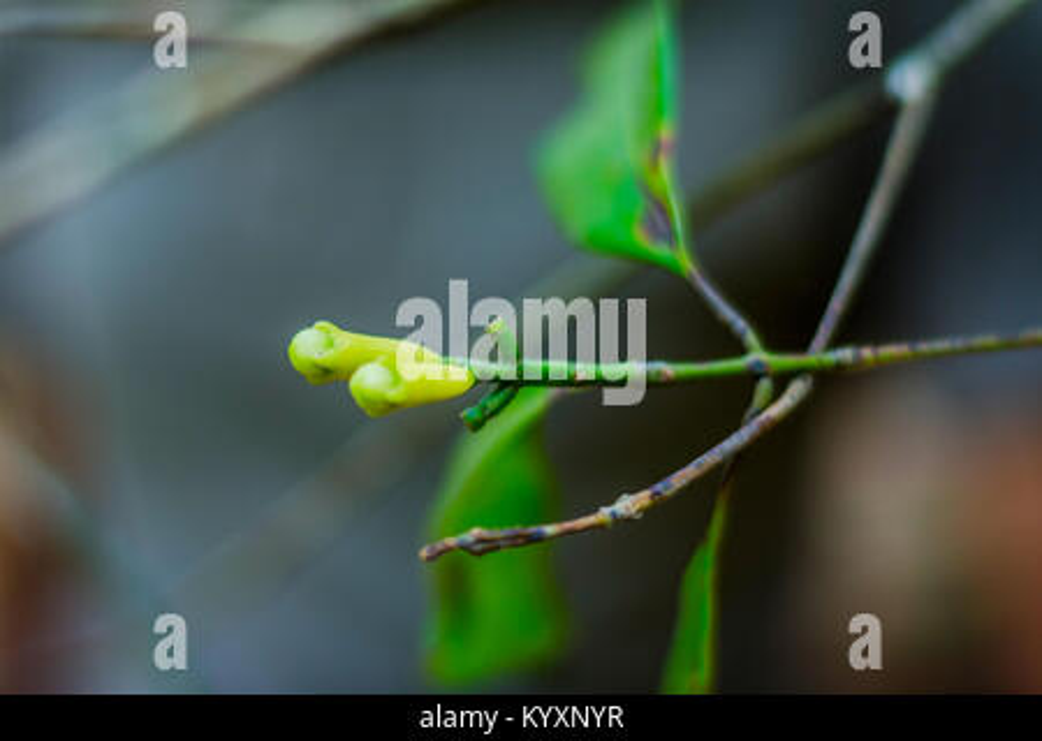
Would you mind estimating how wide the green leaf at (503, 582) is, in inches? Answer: 0.5 in
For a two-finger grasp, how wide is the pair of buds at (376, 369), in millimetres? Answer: 6 mm
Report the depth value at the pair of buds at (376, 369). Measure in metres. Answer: 0.123 m
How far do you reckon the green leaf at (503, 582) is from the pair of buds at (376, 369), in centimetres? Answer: 5.1 cm
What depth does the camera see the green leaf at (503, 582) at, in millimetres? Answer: 168 mm
